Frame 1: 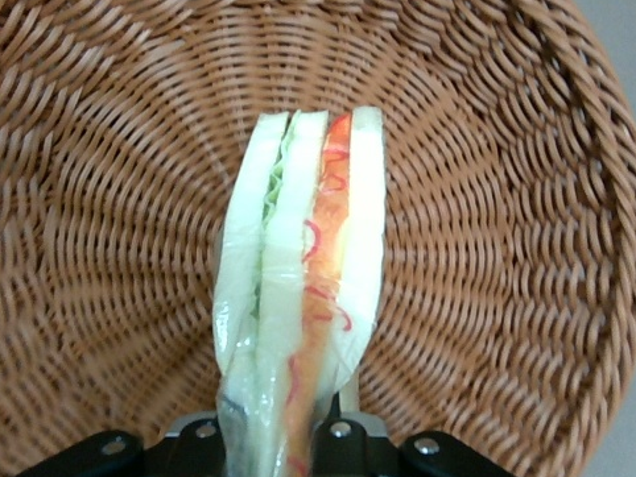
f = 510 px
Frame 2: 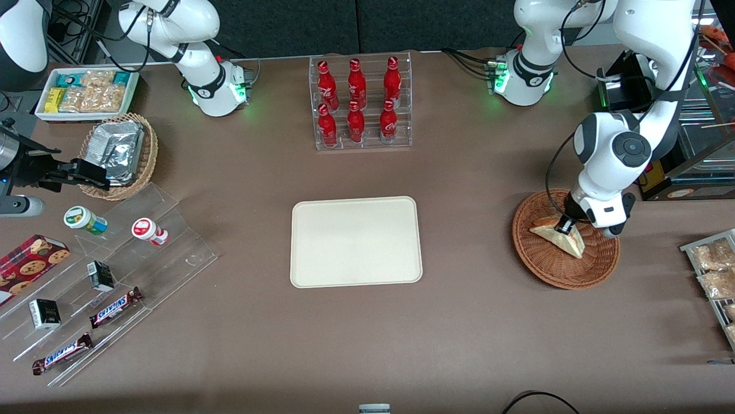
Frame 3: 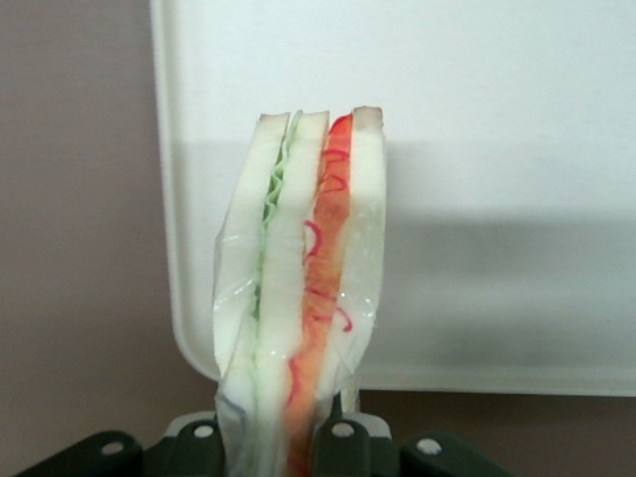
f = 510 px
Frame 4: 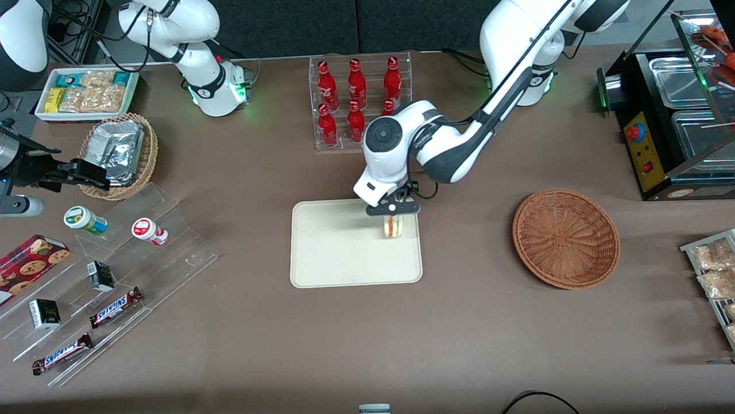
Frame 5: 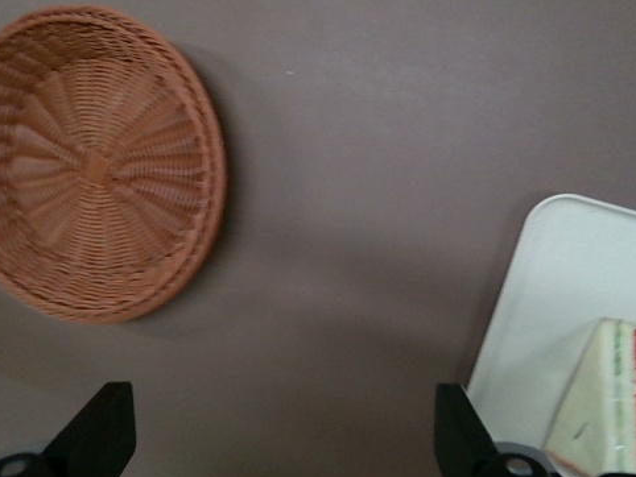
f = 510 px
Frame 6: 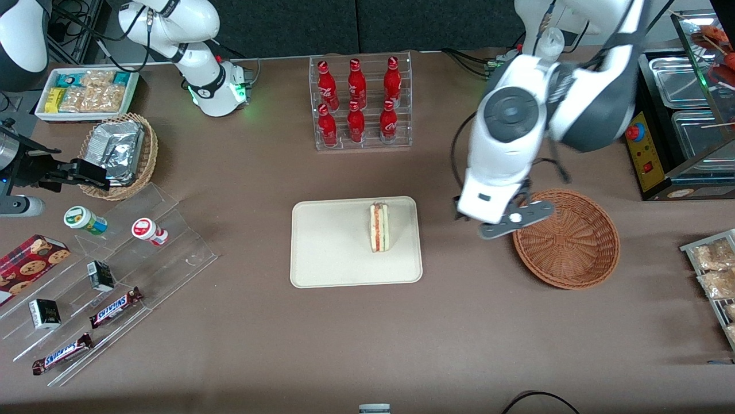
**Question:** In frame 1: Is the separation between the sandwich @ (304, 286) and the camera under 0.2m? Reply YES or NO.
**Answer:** YES

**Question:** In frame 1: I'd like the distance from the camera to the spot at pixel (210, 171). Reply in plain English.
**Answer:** About 0.230m from the camera.

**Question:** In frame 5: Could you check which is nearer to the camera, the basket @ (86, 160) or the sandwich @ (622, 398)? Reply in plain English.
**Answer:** The sandwich is nearer.

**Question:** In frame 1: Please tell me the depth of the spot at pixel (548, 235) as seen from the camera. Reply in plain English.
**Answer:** That's 0.221m.

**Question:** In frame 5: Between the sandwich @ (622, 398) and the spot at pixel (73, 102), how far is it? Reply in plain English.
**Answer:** I'd say 0.563m.

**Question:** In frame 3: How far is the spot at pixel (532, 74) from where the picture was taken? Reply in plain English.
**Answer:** It's 0.242m away.

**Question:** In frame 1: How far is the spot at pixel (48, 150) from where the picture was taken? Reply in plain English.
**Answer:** It's roughly 0.228m from the lens.

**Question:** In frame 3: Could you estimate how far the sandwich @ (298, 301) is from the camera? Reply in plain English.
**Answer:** Maybe 0.140m.

